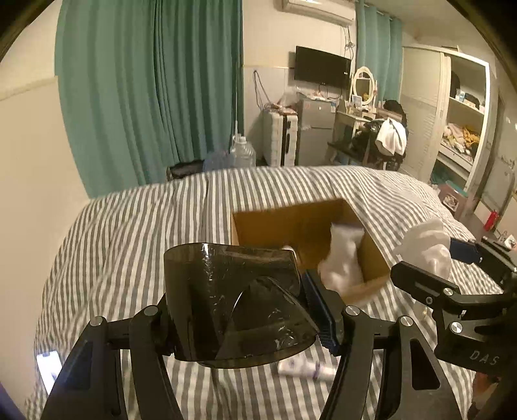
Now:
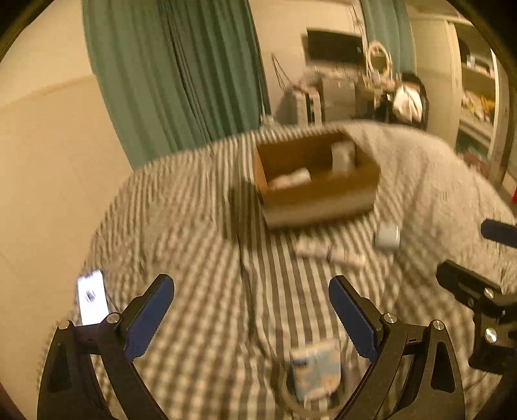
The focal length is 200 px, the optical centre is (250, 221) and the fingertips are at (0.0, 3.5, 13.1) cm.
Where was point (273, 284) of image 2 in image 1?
[253, 402]
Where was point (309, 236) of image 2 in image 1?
[294, 348]
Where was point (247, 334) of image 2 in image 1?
out of view
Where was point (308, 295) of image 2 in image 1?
[291, 414]
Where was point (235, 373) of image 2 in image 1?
out of view
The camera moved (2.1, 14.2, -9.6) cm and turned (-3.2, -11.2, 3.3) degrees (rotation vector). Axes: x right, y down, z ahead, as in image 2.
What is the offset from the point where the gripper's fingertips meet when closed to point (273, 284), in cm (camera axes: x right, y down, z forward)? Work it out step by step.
Match in image 1: (253, 402)
Lens distortion: too large to triangulate
Depth by eye ≈ 29.9 cm
Right of the camera ≈ 3.6 cm
Down from the camera ≈ 9.9 cm
From the fingertips = (right, down, depth) - fingertips = (3.6, 9.9, 29.9) - (0.0, 3.5, 13.1) = (3.6, 6.4, 16.8) cm
Between the fingers? no
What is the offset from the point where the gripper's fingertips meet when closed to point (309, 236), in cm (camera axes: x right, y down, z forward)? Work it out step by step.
Match in image 1: (294, 348)
Lens distortion: too large to triangulate
Depth by eye ≈ 34.8 cm
Right of the camera ≈ 10.5 cm
Down from the camera ≈ 2.7 cm
From the fingertips = (right, down, depth) - fingertips = (10.5, 2.7, 34.8) - (0.0, 3.5, 13.1) = (10.5, -0.8, 21.7) cm
Between the fingers? no
